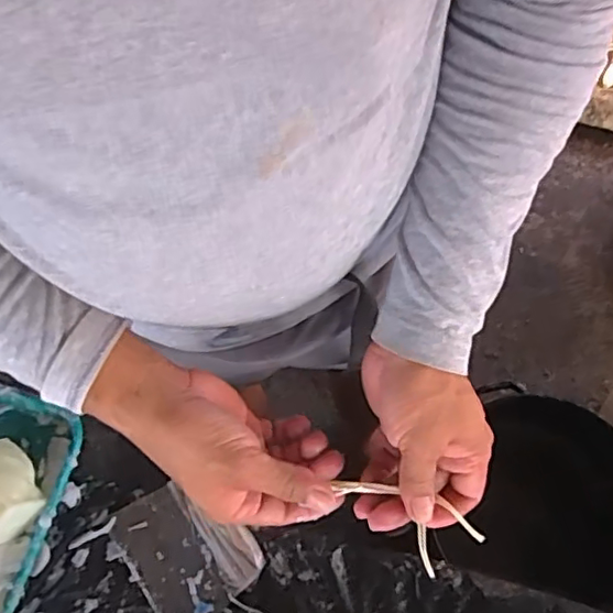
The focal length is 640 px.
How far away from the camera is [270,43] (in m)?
0.242

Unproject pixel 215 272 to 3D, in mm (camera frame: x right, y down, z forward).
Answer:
(-45, -15, 348)

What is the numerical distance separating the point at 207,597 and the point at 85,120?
437 millimetres

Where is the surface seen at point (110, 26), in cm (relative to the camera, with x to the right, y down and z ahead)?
(-6.2, -9.0, 22.9)

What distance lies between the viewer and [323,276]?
0.393 metres

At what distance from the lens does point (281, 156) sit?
0.296 meters

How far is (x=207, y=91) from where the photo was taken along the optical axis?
10.84 inches

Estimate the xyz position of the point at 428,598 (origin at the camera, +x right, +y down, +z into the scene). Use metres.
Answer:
(0.111, 0.261, 0.539)

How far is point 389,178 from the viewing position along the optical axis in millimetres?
366

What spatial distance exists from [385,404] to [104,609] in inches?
14.22

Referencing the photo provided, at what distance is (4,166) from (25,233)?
0.055m

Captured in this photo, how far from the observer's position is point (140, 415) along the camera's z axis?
1.295 ft

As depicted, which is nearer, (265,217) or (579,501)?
(265,217)

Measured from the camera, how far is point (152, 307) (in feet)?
1.234

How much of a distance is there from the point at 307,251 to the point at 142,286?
0.090m

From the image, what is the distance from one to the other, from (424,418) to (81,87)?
0.819 ft

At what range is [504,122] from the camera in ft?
1.225

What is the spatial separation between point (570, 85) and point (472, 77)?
57 mm

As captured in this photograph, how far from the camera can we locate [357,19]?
0.791 feet
